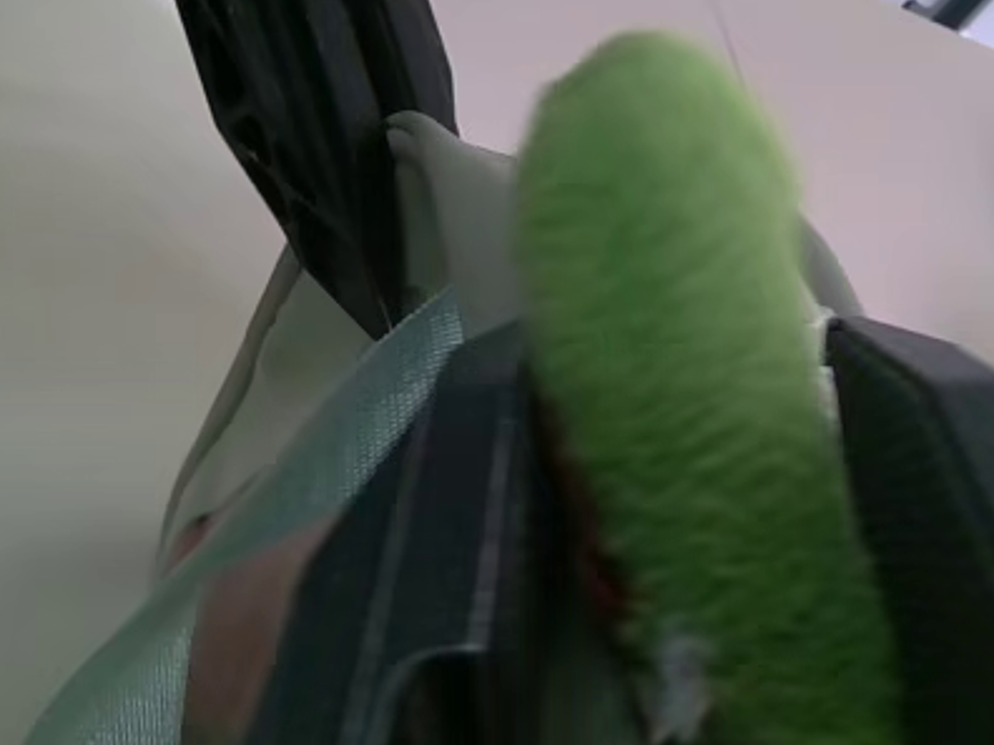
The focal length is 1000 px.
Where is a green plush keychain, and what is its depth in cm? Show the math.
Location: (699, 457)
Edge pixels: (581, 480), (833, 427)
Size in the image = √((833 − 581)² + (480 − 427)²) = 258 px
Physical size ≈ 2.0 cm
Distance = focal length × physical size / size in the image = 1000 × 2.0 / 258 = 7.8 cm
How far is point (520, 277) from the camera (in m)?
0.084
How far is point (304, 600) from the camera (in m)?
0.062
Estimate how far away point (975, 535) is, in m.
0.062
